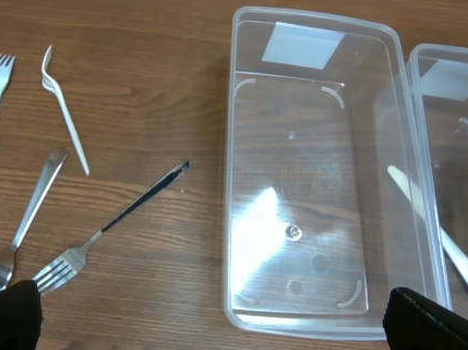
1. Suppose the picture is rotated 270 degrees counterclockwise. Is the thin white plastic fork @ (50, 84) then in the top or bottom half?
top
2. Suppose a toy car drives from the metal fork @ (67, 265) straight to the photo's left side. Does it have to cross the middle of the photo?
no
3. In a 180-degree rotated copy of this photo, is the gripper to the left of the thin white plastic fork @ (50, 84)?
yes
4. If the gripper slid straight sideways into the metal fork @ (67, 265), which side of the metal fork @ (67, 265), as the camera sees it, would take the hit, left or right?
right
